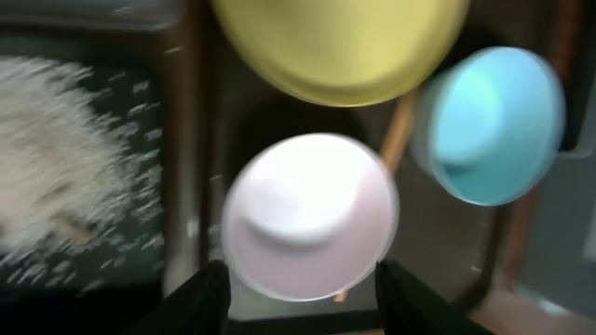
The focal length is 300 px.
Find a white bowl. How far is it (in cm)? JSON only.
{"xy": [307, 214], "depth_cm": 24.9}
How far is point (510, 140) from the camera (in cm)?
26.7
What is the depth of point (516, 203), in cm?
30.4
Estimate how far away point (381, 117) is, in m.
0.251
